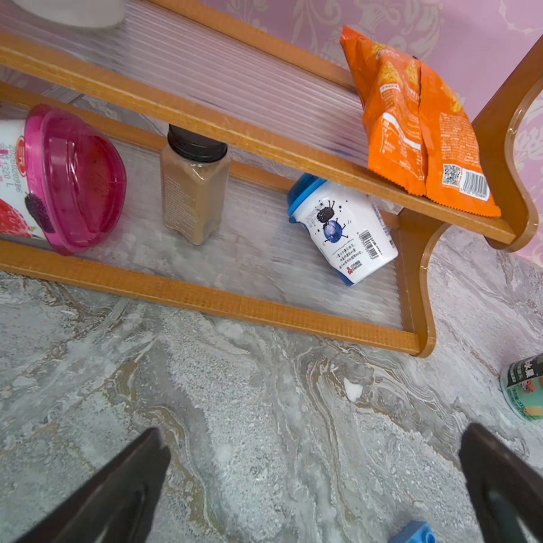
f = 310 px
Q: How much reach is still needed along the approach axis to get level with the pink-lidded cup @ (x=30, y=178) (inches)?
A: Roughly 5.4 inches.
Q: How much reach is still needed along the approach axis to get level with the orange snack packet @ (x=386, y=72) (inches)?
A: Roughly 7.4 inches.
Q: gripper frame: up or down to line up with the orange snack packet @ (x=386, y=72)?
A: Move the gripper up.
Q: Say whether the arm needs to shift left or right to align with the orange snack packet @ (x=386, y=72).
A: Looks like right.
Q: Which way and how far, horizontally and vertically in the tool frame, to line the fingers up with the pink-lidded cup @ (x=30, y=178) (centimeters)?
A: The gripper should go 18.4 centimeters left and 4.7 centimeters up.
